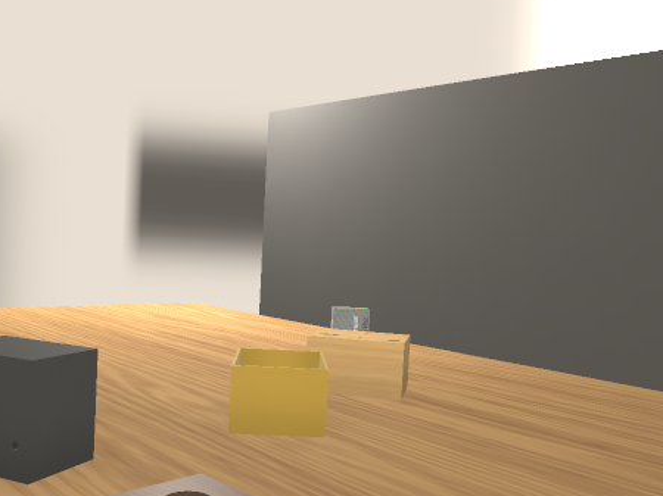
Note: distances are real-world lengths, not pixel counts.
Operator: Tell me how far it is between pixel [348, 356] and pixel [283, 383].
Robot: 17 centimeters.
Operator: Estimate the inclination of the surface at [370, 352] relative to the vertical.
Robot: 0 degrees.
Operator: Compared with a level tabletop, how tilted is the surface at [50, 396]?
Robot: 90 degrees.
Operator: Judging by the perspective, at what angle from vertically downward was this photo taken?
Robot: 89 degrees.
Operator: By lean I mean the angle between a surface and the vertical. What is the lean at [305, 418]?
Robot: 0 degrees.
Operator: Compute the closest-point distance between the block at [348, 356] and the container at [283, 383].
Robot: 7 centimeters.
